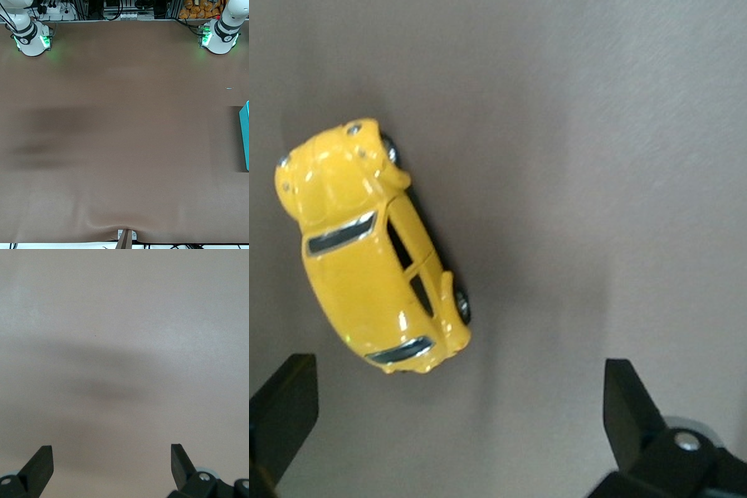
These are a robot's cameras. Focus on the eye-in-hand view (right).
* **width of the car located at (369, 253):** 0.047 meters.
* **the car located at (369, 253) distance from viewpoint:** 0.172 meters.
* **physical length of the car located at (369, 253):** 0.104 meters.
